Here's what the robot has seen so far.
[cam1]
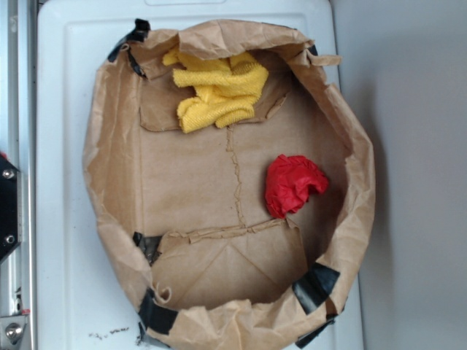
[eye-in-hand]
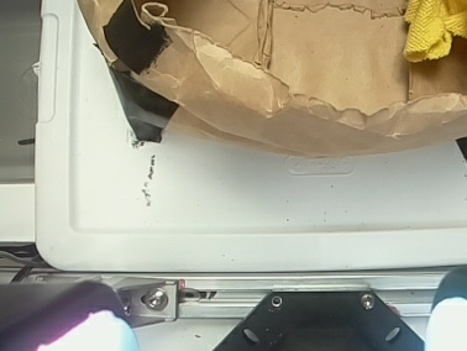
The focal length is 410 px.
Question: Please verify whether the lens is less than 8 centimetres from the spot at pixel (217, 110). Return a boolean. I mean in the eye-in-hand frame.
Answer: False

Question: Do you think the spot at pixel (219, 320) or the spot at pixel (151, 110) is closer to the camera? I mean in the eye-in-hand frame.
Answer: The spot at pixel (151, 110)

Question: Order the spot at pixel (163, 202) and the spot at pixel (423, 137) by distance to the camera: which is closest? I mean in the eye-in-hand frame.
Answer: The spot at pixel (423, 137)

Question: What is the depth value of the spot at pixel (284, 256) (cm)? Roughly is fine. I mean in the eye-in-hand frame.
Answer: 28 centimetres

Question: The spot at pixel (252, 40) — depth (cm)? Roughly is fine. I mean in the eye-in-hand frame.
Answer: 29 centimetres

